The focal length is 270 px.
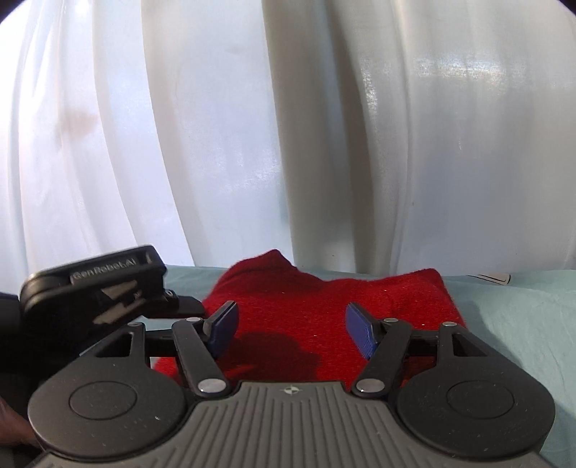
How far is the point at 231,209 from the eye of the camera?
47.9cm

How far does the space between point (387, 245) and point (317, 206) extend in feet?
0.43

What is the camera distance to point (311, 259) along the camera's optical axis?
1.514 feet

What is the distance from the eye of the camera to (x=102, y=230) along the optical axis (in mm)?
603

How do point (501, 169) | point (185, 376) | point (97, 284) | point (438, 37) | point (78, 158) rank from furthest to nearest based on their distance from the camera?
point (78, 158), point (501, 169), point (438, 37), point (97, 284), point (185, 376)

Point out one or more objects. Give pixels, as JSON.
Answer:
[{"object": "red knitted garment", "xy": [324, 317]}]

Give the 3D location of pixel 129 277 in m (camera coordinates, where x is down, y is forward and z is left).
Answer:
(0.018, 0.135, 0.098)

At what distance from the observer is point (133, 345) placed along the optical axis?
0.07 metres

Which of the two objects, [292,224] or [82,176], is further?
[82,176]

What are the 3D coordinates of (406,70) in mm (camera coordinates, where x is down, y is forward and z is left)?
(-240, 284, -152)

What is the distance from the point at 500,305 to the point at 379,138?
29.4 cm

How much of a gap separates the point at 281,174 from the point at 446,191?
26.3cm

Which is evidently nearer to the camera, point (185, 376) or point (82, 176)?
point (185, 376)

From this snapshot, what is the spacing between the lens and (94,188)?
546 mm

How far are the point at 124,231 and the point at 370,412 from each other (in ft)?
2.32

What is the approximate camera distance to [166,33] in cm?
32.7

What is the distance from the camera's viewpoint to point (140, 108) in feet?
1.38

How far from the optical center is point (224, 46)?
328mm
